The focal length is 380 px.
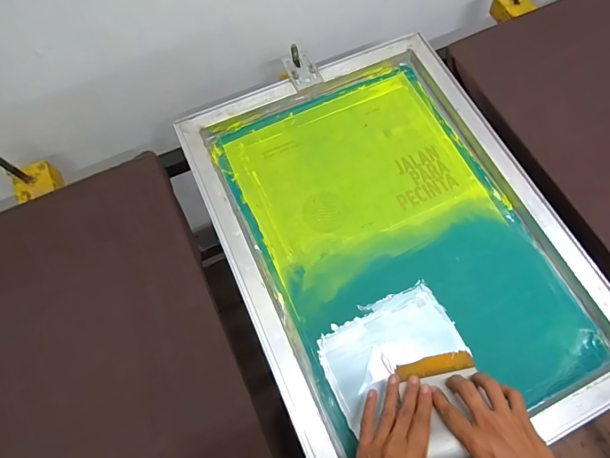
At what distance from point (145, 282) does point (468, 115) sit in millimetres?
574

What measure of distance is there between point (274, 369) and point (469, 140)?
0.472 metres

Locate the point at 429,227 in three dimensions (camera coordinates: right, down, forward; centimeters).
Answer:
(19.4, -0.2, 56.4)

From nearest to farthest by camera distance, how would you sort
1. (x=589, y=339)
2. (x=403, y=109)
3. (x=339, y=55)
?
(x=589, y=339)
(x=403, y=109)
(x=339, y=55)

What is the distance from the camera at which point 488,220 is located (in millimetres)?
553

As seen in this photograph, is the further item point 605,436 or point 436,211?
point 605,436

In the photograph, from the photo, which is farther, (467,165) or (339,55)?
(339,55)

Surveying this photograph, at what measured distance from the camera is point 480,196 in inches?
22.62

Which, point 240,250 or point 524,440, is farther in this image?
point 240,250

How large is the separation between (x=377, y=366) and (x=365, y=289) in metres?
0.111

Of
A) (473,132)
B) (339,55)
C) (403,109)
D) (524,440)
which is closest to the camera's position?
(524,440)

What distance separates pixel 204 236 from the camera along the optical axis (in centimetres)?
68.8

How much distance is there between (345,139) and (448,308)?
324 millimetres

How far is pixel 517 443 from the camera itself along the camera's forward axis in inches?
13.36

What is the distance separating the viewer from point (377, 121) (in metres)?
0.654

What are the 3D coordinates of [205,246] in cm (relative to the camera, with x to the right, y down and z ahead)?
(-16.9, 3.3, 67.9)

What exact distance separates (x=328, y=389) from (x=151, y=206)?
394 millimetres

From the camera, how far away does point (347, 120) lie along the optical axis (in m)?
0.660

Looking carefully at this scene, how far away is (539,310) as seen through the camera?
1.632 feet

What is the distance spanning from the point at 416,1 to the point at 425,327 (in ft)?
2.466

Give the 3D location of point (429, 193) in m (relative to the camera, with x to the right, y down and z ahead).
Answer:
(0.200, -0.056, 0.588)

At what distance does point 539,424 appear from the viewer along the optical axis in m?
0.419

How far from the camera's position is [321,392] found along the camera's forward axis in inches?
19.17
